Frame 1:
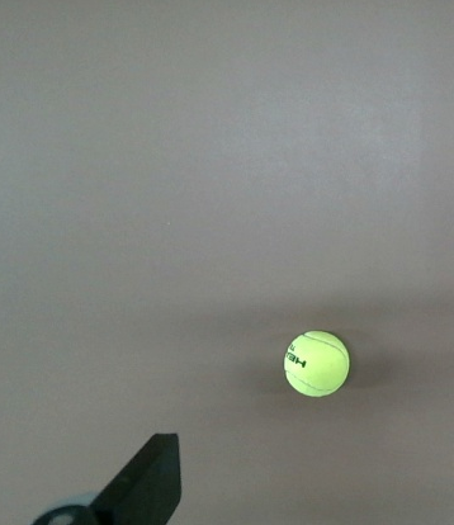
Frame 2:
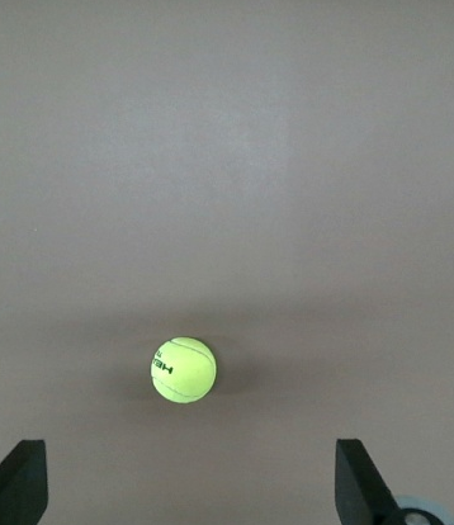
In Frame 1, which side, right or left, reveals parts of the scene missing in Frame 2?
left
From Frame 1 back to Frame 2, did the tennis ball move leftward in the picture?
yes
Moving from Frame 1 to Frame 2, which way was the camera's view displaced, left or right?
right
